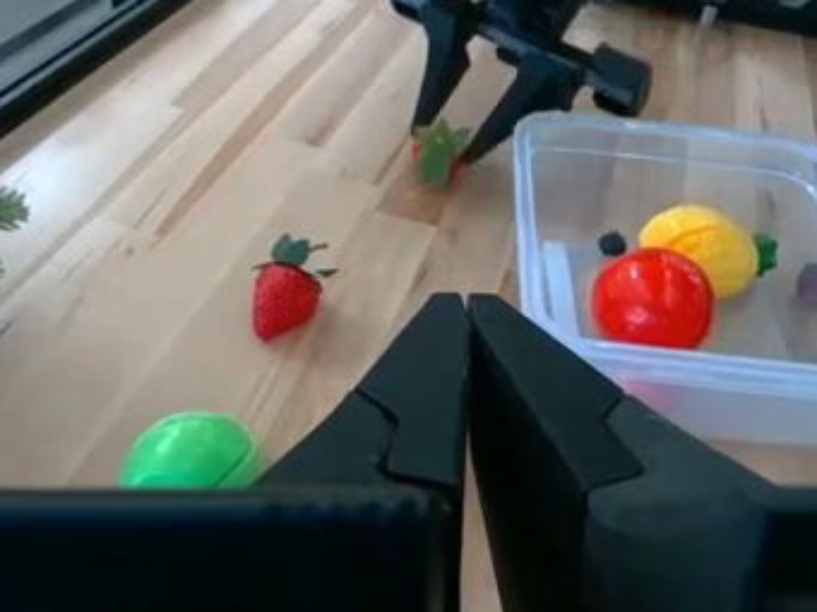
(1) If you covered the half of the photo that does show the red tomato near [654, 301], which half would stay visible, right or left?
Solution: Left
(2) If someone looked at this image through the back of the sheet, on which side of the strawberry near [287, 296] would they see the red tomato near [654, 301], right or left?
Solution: Left
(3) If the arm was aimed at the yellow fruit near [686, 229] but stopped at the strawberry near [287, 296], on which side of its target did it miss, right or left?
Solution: Left
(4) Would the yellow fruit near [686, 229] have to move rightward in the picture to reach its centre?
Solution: No
